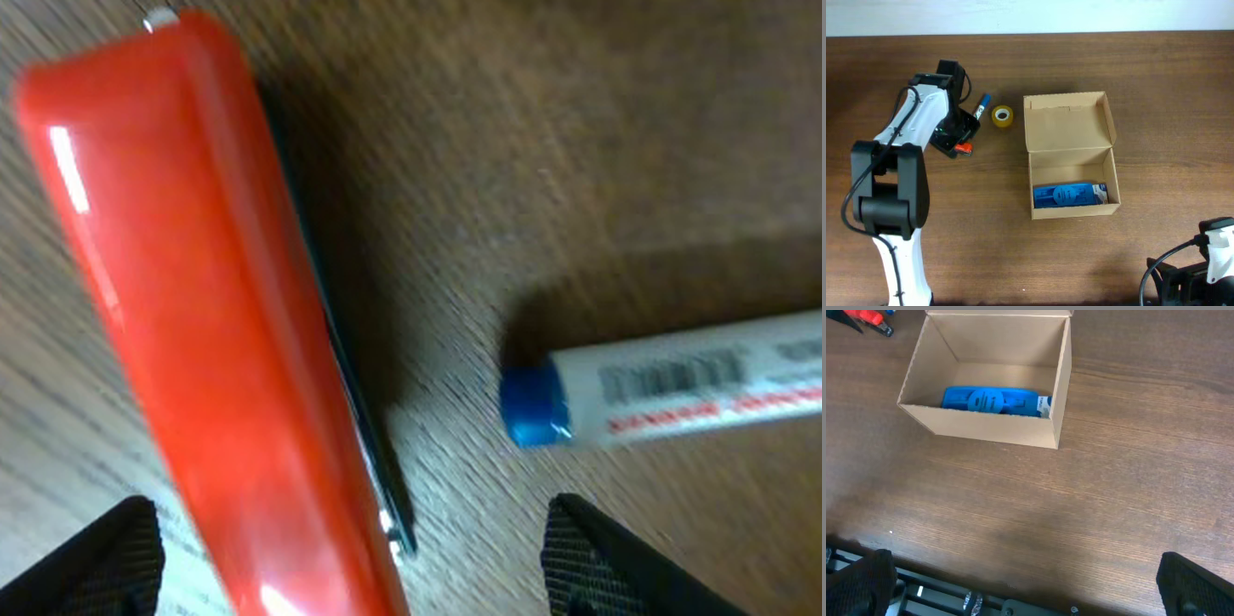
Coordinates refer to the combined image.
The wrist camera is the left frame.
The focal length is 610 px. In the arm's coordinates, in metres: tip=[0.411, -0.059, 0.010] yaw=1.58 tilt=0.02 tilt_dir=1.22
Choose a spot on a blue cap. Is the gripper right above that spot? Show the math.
Blue cap: at (534, 407)
Going straight down, the gripper lands at: (354, 527)
Error right in the picture ≈ 0.028 m
Error up in the picture ≈ 0.019 m
Picture right, in the arm's axes = (cos(yaw), sin(yaw)) = (cos(1.58), sin(1.58)) = (-0.009, 1.000)
Picture up, in the arm's axes = (-sin(yaw), cos(yaw)) = (-1.000, -0.009)
Move = error right · picture right + error up · picture up = 0.028 · (-0.009, 1.000) + 0.019 · (-1.000, -0.009) = (-0.019, 0.028) m
Target = tip + move = (0.411, -0.059) + (-0.019, 0.028) = (0.392, -0.031) m
Distance to move = √((-0.019)² + 0.028²) = 0.034 m
Lined up (within 0.02 m)? 0.034 ≥ 0.02, so no
